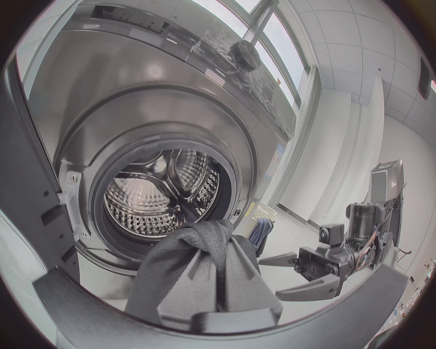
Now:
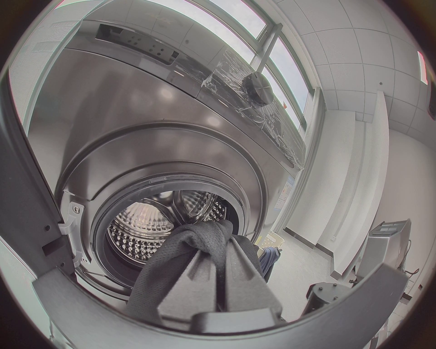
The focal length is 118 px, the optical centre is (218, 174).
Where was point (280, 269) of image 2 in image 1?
[274, 242]
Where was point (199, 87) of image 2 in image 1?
[189, 52]
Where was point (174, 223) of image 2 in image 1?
[170, 198]
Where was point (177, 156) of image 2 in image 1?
[169, 117]
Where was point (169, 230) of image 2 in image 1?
[165, 205]
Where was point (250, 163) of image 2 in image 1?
[239, 126]
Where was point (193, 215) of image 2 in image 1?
[188, 189]
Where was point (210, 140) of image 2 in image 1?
[201, 102]
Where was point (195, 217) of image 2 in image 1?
[190, 191]
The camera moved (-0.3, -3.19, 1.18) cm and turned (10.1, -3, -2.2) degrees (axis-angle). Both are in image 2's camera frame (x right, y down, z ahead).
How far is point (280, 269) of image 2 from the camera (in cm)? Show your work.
Same point in image 1: (274, 242)
Lens distortion: too large to triangulate
Estimated depth ≈ 86.0 cm
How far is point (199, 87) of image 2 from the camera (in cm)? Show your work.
Same point in image 1: (189, 52)
Lens distortion: too large to triangulate
Estimated depth ≈ 12.6 cm
